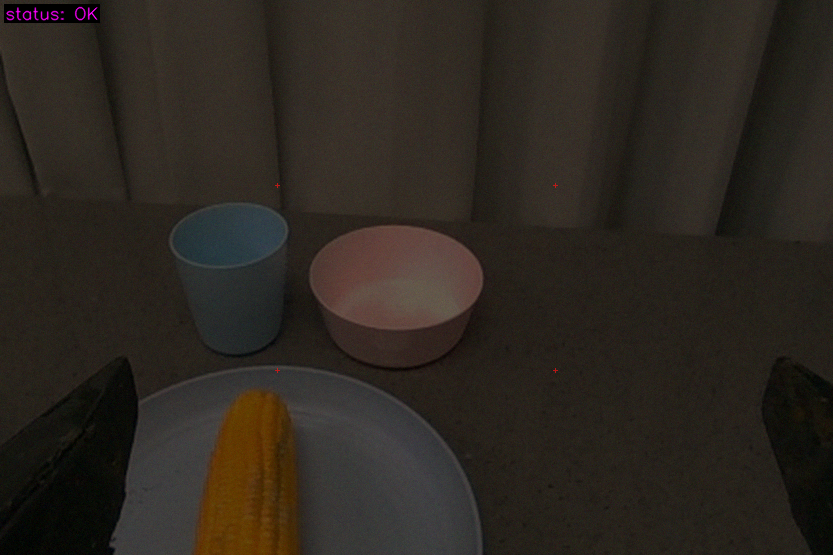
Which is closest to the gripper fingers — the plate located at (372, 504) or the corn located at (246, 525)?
The corn

